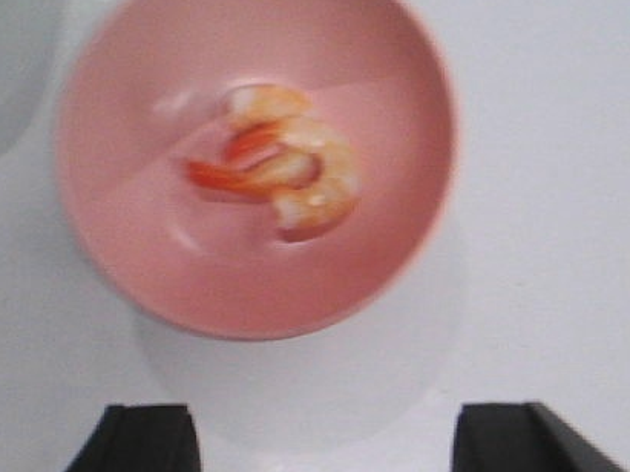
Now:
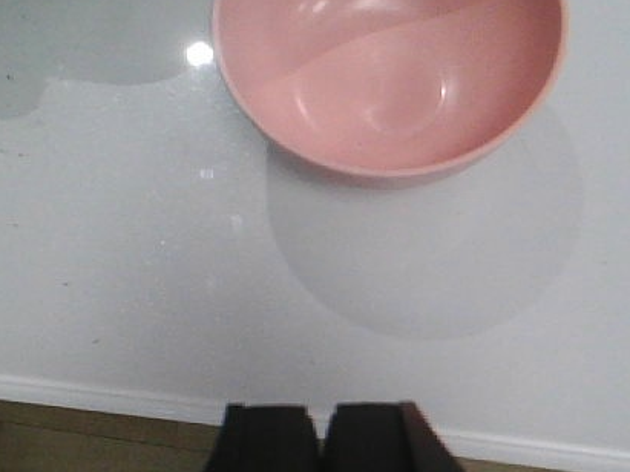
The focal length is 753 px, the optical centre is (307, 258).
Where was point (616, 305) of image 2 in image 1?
hidden
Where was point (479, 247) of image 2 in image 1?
[360, 364]
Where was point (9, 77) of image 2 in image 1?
out of view
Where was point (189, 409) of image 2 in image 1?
out of view
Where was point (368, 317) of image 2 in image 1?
[244, 447]
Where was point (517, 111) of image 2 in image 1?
[398, 260]
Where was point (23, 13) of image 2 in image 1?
out of view
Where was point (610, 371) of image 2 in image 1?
out of view
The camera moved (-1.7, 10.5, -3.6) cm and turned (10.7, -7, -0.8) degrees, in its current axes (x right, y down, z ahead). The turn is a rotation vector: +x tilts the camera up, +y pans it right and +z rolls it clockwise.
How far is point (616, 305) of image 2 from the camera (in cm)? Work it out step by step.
In image 1: hidden, so can't triangulate
Depth by eye ~ 31.3 cm
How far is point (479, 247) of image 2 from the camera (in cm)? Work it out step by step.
In image 1: (360, 364)
Lens distortion: small
Corrected for the turn = (360, 364) rotated by (-10.7, 7, 0.8) degrees = (456, 518)
Parallax in y = 518 - 247 = 271 px
Pixels from centre = 518 - 258 = 260 px
Depth = (focal length * move down - pixels from centre * move ahead) / parallax = (753 * 10.5 - 260 * (-3.6)) / 271 = (7906.5 - (-936)) / 271 = 8842.5 / 271 = 32.6 cm
